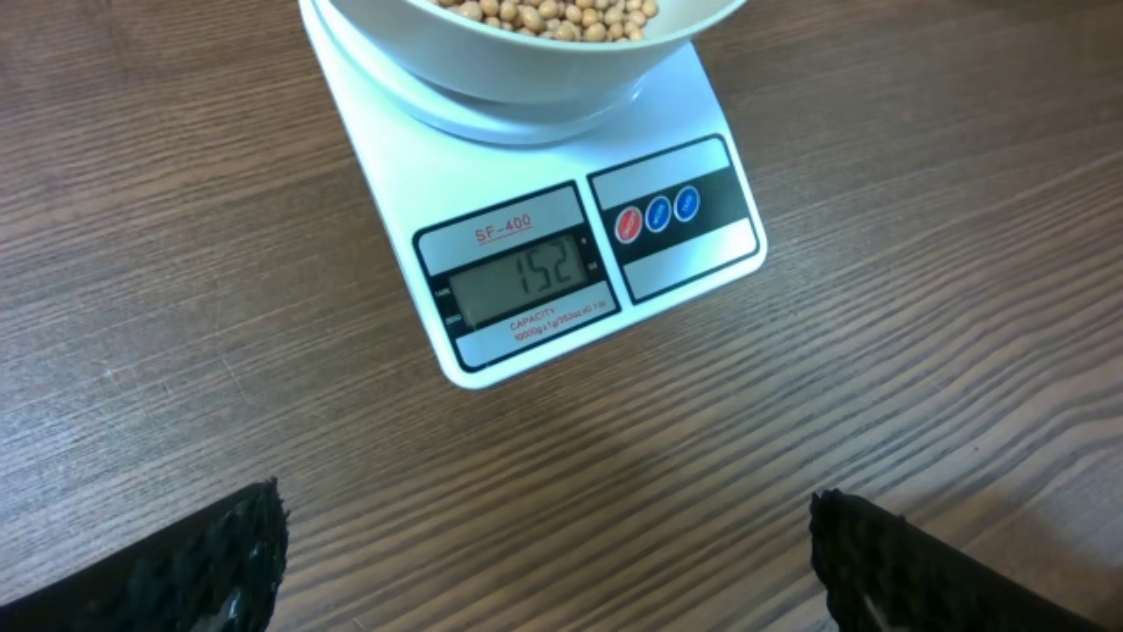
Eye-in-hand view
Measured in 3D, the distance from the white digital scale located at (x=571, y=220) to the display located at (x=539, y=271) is 0.024 metres.
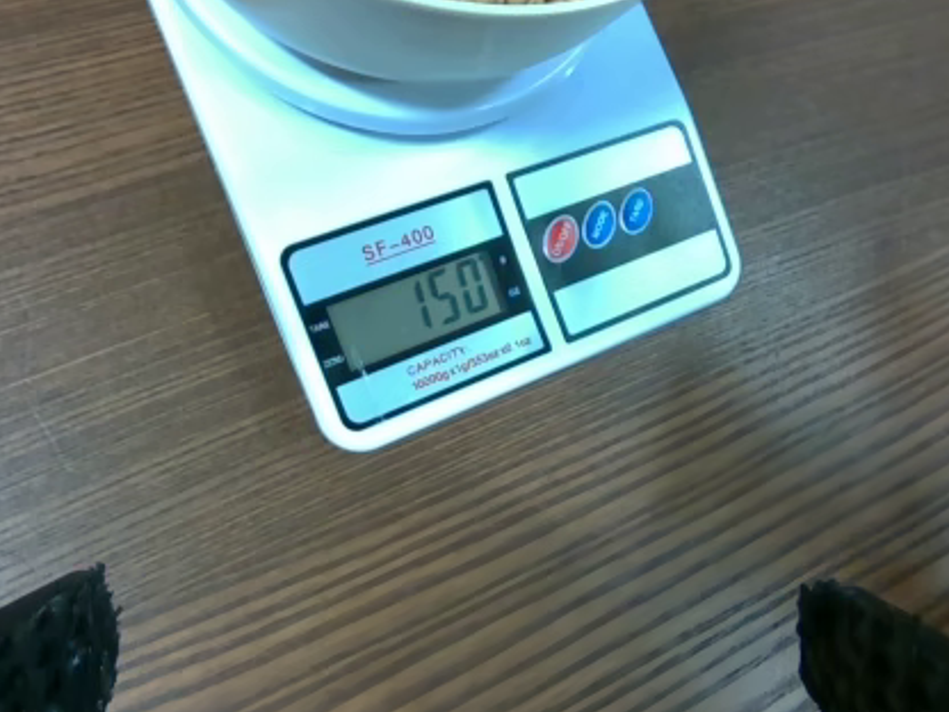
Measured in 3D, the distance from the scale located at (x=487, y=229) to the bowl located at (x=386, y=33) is 0.080 metres.
